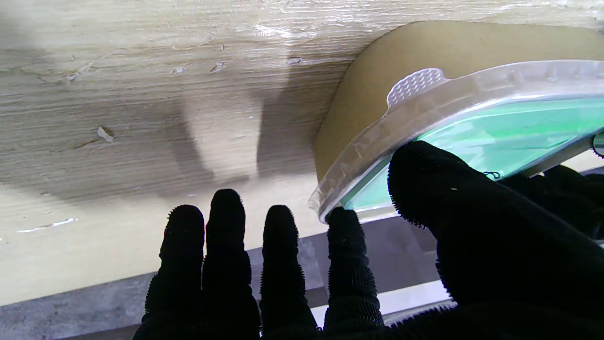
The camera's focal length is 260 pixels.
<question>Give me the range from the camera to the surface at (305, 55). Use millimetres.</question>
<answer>97 mm</answer>
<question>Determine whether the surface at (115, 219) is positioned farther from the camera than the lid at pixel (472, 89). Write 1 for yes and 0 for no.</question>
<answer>1</answer>
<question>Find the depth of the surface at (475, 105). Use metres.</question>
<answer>0.077 m</answer>
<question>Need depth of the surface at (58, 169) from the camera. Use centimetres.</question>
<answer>12.0 cm</answer>
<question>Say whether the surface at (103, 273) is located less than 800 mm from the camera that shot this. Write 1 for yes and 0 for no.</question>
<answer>1</answer>
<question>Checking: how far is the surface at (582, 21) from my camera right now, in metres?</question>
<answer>0.114 m</answer>
